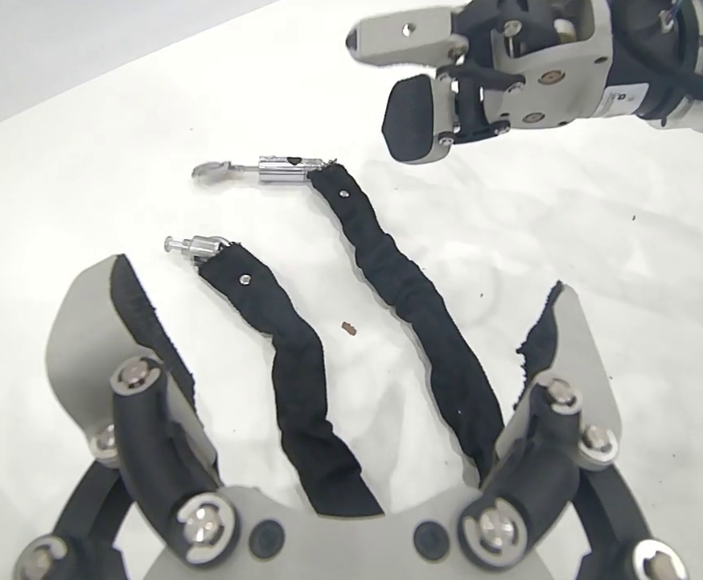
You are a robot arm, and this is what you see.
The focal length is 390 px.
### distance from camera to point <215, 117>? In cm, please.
It's about 31.9 centimetres away.

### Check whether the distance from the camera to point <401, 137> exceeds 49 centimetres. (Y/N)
N

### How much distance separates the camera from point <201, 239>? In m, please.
It's 0.253 metres away.

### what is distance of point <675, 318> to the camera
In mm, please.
Roughly 309 millimetres from the viewpoint.

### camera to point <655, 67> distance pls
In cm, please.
Around 16.3 centimetres.

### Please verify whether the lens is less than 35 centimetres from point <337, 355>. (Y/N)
Y

